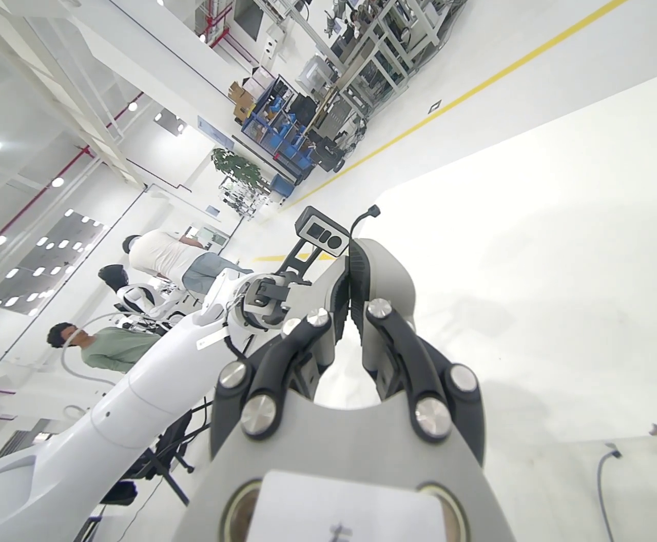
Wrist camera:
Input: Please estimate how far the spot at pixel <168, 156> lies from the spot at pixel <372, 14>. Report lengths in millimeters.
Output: Roughly 5616 mm in a straight line.
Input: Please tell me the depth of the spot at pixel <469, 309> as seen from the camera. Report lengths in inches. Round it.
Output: Around 12 in.
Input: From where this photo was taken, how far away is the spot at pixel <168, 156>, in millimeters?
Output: Somewhere near 5772 mm.
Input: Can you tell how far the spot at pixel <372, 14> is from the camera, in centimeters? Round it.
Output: Approximately 309 cm.
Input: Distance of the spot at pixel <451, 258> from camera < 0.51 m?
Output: yes
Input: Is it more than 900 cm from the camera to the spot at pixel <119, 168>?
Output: no
